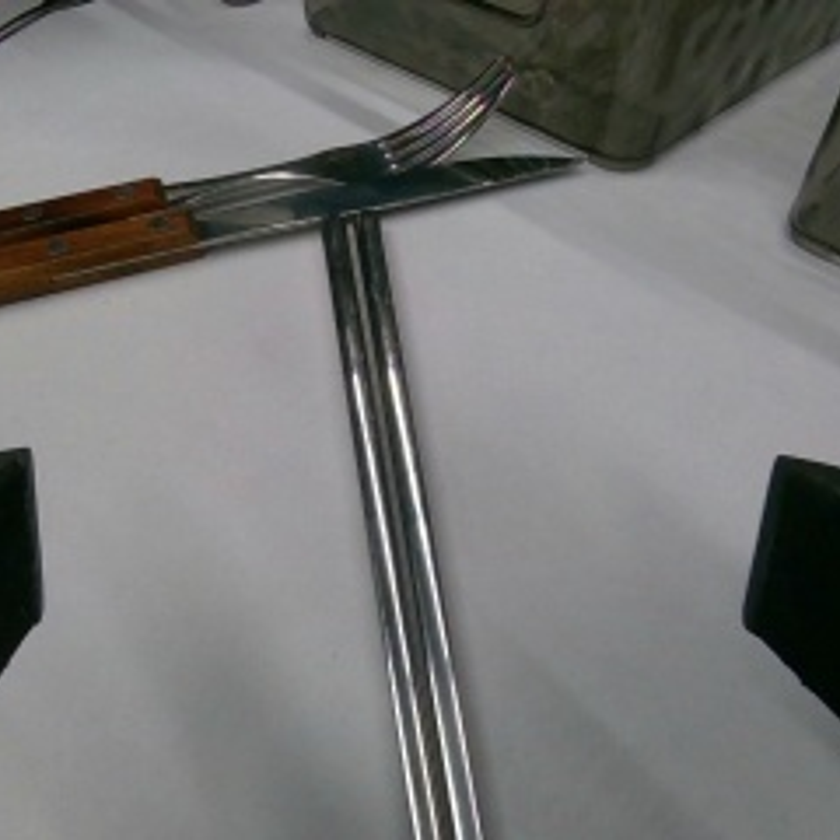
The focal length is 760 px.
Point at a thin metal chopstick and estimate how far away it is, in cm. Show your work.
Pixel: (400, 533)
Opposite edges: (370, 534), (428, 525)
Apparent size = √((428 - 370)² + (534 - 525)²) = 59 px
Actual size ≈ 1.1 cm
Depth = focal length · actual size / apparent size = 760 · 1.1 / 59 = 14.2 cm
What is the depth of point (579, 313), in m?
0.177
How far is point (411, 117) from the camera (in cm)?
23.8
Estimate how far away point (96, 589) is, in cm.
14.4
